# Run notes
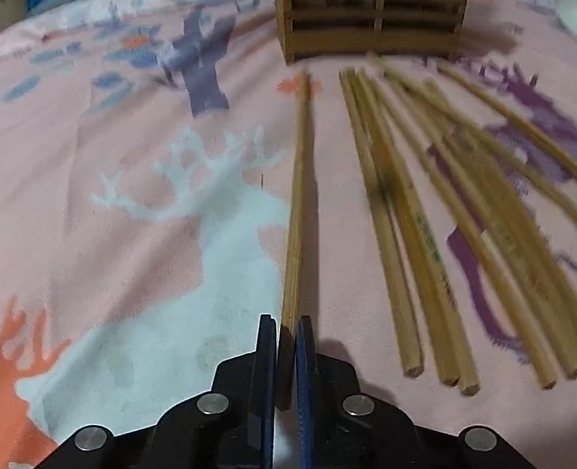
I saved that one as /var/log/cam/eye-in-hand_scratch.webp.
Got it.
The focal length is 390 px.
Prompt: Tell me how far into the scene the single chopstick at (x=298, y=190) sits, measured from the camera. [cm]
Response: 18.0 centimeters

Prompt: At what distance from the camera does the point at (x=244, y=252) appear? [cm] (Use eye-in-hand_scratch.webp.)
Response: 16.0 centimeters

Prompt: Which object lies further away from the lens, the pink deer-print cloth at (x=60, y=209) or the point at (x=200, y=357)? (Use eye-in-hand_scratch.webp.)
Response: the pink deer-print cloth at (x=60, y=209)

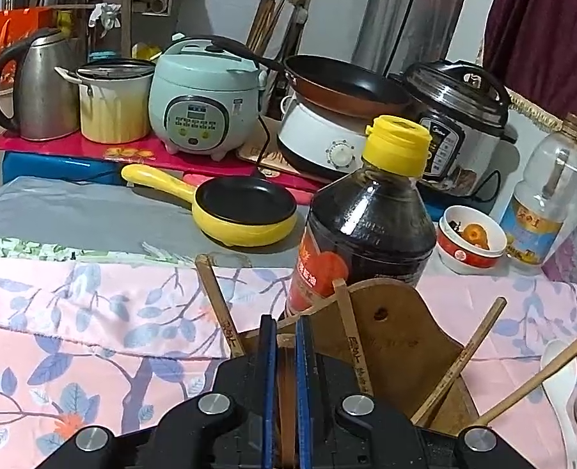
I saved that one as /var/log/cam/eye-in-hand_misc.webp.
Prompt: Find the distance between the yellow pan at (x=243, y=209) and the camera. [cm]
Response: 54.7 centimeters

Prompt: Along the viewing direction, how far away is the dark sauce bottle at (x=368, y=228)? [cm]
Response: 19.8 centimeters

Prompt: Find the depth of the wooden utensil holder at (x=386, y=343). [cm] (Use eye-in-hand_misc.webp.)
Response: 20.9 centimeters

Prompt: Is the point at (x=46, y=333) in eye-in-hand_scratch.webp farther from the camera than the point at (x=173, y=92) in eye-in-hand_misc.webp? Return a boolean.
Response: false

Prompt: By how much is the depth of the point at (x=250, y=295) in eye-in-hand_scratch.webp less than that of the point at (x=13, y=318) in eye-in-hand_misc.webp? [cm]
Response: 18.0 centimeters

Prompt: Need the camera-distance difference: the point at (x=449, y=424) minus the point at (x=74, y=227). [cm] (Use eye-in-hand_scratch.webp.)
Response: -5.3 centimeters

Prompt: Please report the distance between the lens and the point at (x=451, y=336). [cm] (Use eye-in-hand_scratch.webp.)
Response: 13.2 centimeters

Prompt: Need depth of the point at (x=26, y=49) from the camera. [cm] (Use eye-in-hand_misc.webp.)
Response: 58.6 centimeters

